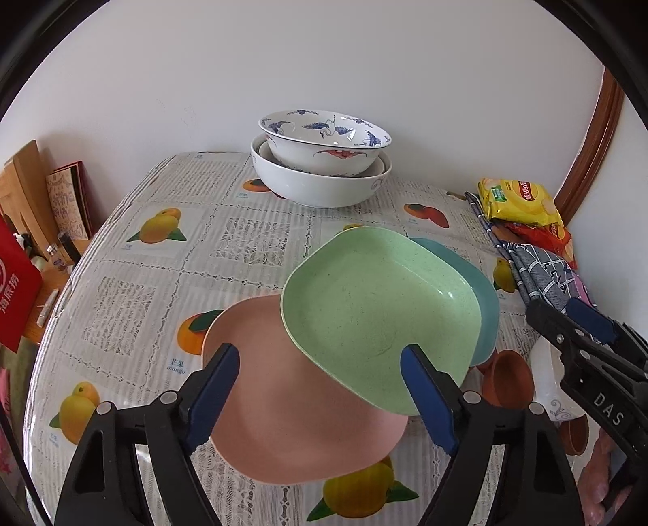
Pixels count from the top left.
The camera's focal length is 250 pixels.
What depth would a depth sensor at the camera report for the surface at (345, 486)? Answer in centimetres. 13.4 cm
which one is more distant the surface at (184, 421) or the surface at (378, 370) the surface at (378, 370)
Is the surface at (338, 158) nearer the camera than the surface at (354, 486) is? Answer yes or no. no
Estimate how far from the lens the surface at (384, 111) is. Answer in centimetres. 35.2 cm
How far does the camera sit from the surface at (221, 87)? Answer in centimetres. 30.8 cm
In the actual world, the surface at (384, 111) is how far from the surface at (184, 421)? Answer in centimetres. 47.5 cm
